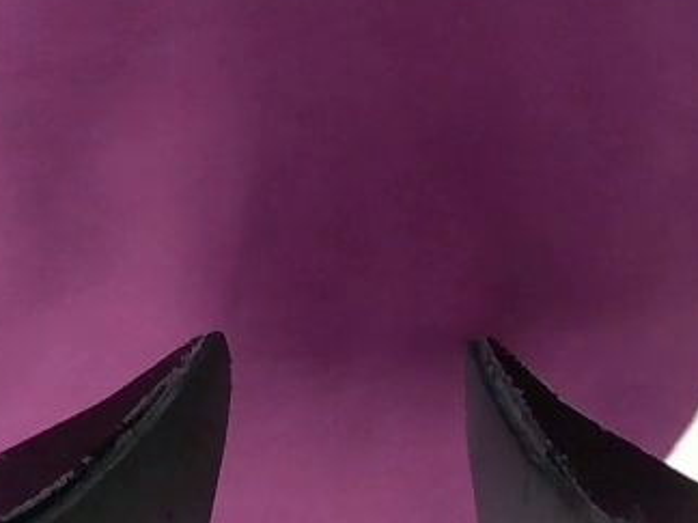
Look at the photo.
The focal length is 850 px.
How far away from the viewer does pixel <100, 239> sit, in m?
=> 0.168 meters, roughly.
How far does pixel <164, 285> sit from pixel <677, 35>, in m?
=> About 0.106 meters.
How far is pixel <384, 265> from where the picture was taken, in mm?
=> Pixel <384, 265> sits about 162 millimeters away.
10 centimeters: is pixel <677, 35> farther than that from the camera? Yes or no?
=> yes
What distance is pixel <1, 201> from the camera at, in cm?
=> Estimated at 16.6 centimeters.
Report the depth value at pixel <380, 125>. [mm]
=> Maybe 147 millimeters.
